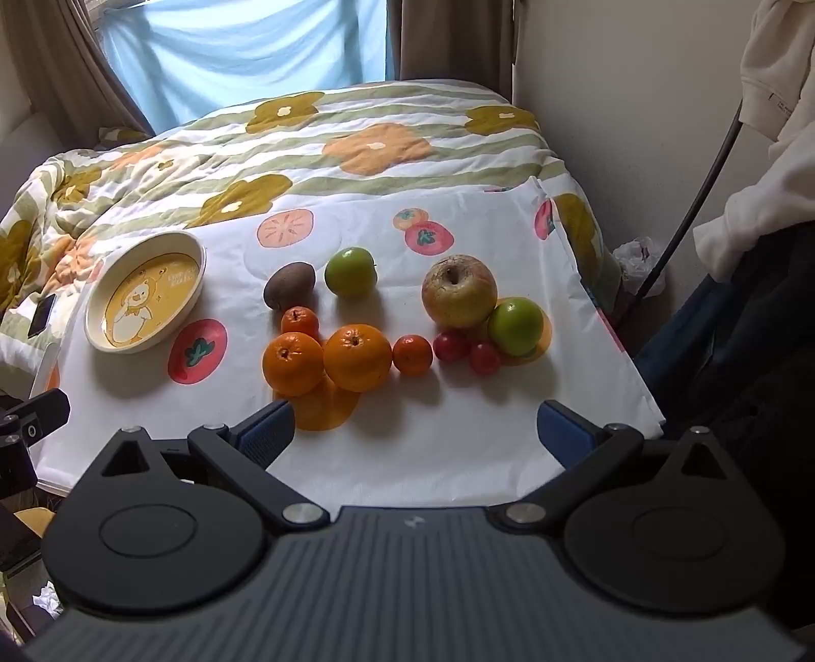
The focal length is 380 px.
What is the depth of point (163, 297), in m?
0.412
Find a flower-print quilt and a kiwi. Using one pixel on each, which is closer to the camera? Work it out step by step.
Flower-print quilt: pixel (377, 139), depth ≈ 98.1 cm
Kiwi: pixel (290, 288), depth ≈ 37.9 cm
Compare the depths: 37.9 < 98.1
Closer: kiwi
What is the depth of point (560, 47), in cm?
95.3
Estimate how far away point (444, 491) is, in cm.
28.2
